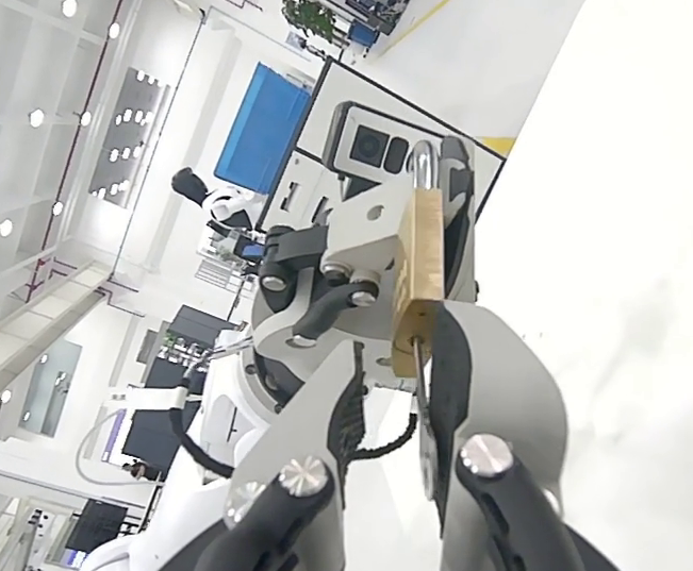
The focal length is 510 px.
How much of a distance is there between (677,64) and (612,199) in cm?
10.6

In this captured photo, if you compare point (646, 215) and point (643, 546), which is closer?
point (643, 546)

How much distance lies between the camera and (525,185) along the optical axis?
528 millimetres

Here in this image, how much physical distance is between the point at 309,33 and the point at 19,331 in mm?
4553

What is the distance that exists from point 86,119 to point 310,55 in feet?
8.727

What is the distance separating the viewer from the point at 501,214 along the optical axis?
55.7cm

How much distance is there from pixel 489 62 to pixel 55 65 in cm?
444.7

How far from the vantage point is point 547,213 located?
0.468 meters

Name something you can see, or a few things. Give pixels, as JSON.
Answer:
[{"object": "key", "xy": [419, 390]}, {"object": "lock", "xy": [419, 272]}]

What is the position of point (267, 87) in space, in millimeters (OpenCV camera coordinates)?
(-270, -752, 1992)

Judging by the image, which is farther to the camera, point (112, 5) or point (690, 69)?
point (112, 5)

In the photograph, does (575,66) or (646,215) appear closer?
(646,215)

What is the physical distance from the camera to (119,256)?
6008 mm

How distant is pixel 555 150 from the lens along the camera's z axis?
1.632ft

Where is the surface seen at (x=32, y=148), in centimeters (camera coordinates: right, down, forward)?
(-314.7, -142.2, 536.7)

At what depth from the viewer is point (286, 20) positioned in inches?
233.28

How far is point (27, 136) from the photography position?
523.6 centimetres

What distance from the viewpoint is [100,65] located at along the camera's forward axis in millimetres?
5913
